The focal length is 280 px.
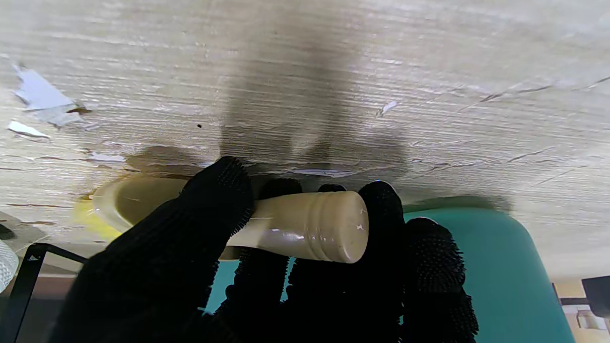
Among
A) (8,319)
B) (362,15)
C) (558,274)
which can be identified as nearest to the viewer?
(362,15)

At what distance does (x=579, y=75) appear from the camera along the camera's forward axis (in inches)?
2.76

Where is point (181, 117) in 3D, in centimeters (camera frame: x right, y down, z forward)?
(-3.6, -1.5, 7.9)

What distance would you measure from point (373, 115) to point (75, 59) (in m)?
0.074

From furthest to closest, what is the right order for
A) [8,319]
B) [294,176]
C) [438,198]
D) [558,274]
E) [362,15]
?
[558,274] → [8,319] → [438,198] → [294,176] → [362,15]

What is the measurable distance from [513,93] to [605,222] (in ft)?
0.615

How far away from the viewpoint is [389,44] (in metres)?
0.060

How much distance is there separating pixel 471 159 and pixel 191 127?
0.099 metres

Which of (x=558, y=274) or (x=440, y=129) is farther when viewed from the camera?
(x=558, y=274)

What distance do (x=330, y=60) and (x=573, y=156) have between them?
10.5 cm

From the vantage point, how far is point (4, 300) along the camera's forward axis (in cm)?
18.8

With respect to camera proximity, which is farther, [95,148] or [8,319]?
[8,319]

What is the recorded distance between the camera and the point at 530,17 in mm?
56

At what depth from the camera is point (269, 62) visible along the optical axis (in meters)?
0.063

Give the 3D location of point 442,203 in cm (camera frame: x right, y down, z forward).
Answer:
(7.2, 1.7, 14.7)

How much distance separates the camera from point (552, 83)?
0.072 m

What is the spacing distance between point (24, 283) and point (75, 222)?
0.103 metres

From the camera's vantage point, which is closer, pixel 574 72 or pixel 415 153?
pixel 574 72

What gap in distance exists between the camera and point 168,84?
0.220 feet

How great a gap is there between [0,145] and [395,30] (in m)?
0.127

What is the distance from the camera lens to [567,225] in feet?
0.616

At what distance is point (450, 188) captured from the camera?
12.9 centimetres

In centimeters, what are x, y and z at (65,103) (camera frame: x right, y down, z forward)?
(-6.5, -1.8, 7.1)
